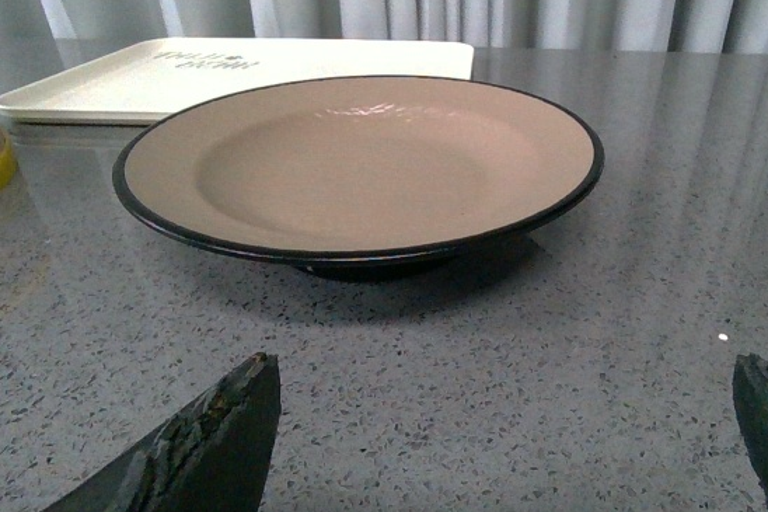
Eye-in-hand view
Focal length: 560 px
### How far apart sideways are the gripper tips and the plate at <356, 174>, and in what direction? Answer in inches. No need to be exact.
left 2

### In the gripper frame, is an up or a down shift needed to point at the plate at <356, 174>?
down

